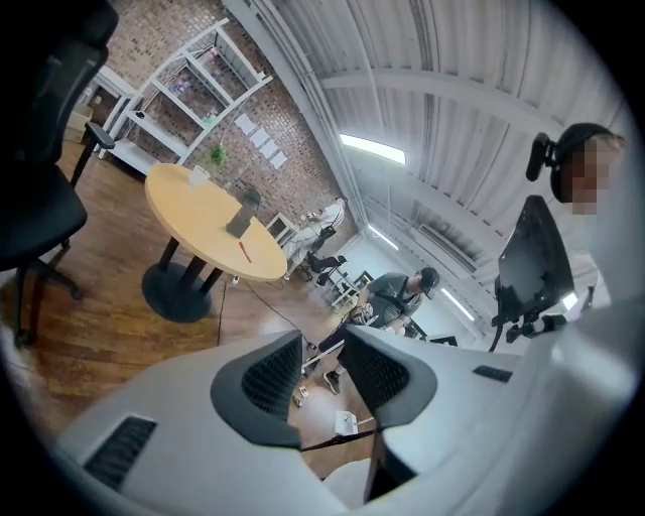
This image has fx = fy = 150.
**Report the depth value at the surface at 422,241.**
313 cm

**Am I right that the surface at 314,173 is closer to the camera than the surface at 277,121, or not?**
no

**Distance of the surface at 299,167 from camera < 400 cm?**
yes

**Work out which of the surface at 297,300 and the surface at 441,261 is closer to the camera.**
the surface at 297,300

**The surface at 274,168 is how far from the camera?**
267 cm

